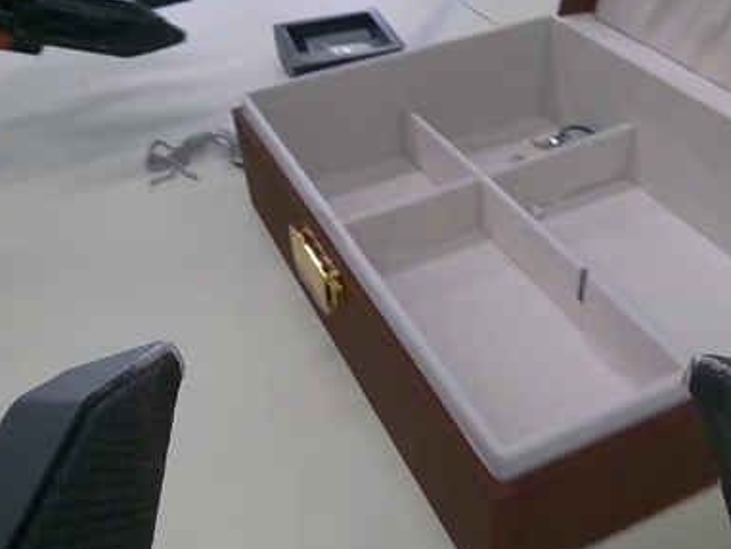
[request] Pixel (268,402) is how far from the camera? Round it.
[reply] 0.27 metres
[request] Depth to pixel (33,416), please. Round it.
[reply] 0.07 metres
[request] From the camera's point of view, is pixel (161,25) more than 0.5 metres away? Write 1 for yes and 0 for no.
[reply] 0
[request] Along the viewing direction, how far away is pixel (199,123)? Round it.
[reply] 0.43 metres
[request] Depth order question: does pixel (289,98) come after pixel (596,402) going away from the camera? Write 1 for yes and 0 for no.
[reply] 1
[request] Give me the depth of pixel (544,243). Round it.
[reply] 0.28 metres
